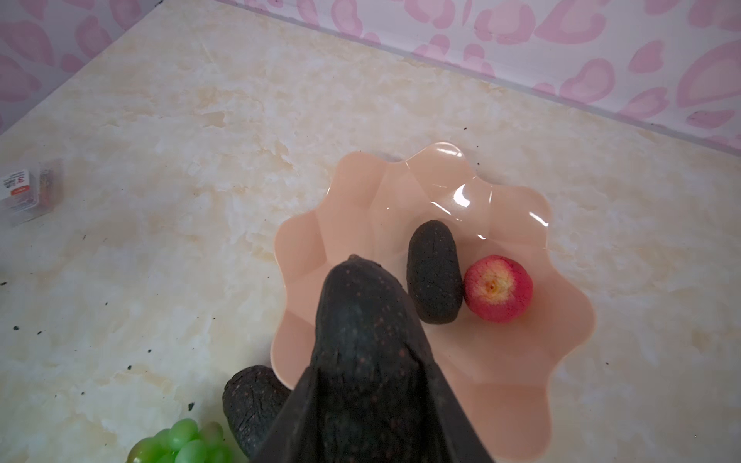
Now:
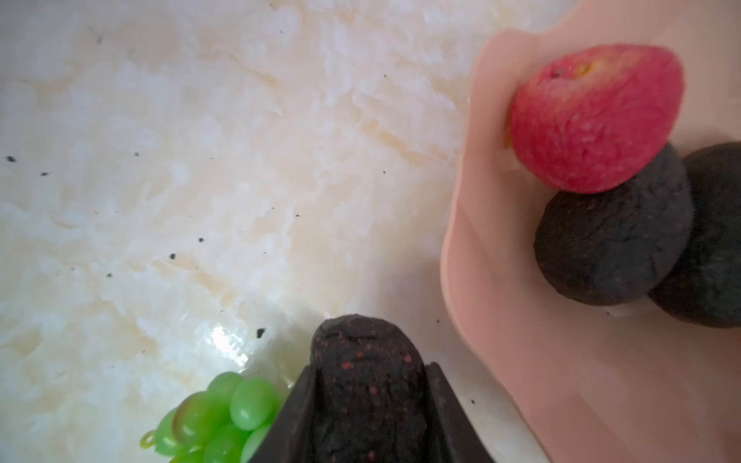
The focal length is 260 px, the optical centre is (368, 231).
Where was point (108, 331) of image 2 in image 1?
[79, 436]
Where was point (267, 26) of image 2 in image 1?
[192, 206]
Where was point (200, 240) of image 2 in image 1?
[149, 351]
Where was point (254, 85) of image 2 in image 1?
[184, 242]
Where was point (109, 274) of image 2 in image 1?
[82, 393]
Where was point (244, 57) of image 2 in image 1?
[178, 227]
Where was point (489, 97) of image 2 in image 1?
[291, 235]
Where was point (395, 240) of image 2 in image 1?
[278, 318]
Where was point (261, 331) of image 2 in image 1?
[191, 405]
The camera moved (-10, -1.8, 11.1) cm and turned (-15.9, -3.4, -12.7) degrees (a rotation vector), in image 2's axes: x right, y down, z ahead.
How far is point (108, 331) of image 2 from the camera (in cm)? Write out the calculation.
In image 1: (79, 436)
Lens distortion: small, but non-square pixels can throw off triangulation
Depth ≈ 16.3 cm
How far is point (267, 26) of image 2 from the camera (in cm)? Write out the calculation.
In image 1: (192, 206)
Lens distortion: small, but non-square pixels can throw off triangulation
Depth ≈ 18.8 cm
